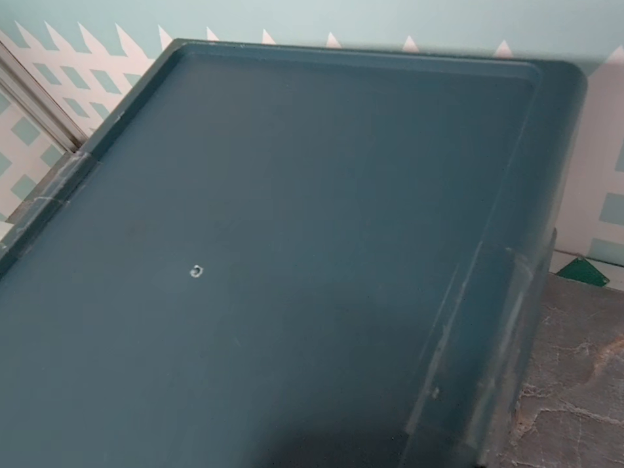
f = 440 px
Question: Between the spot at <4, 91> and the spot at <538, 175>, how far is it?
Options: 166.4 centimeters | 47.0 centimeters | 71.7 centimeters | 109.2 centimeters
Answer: 71.7 centimeters

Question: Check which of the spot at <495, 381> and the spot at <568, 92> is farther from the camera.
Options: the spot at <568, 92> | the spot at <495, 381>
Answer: the spot at <568, 92>

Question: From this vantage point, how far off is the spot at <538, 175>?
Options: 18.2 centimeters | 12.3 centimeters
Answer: 12.3 centimeters

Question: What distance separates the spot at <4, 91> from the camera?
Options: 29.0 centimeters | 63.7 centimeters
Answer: 63.7 centimeters

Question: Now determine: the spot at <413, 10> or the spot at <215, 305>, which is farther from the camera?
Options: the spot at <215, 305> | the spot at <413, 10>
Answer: the spot at <413, 10>

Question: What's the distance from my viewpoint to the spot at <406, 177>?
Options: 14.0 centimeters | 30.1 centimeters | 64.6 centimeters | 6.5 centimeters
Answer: 14.0 centimeters

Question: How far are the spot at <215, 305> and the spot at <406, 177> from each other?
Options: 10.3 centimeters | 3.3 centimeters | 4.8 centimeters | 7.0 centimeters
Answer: 7.0 centimeters

